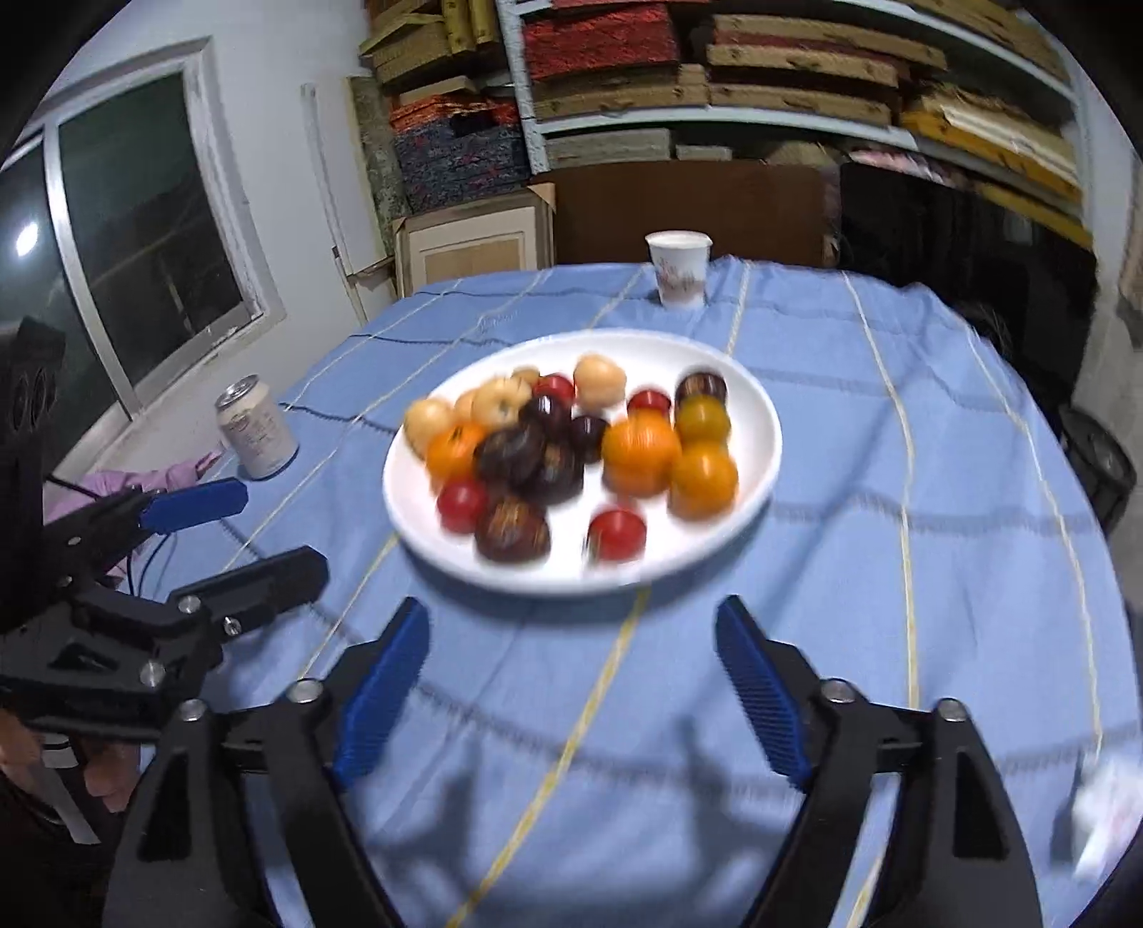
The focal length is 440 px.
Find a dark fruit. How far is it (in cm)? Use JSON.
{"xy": [513, 533], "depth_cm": 22.4}
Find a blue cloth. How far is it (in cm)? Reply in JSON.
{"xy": [669, 816], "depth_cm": 13.8}
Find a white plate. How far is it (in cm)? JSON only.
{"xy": [652, 359], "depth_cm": 34.9}
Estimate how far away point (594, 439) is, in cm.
27.5
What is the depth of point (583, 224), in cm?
120.3
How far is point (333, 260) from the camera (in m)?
1.25
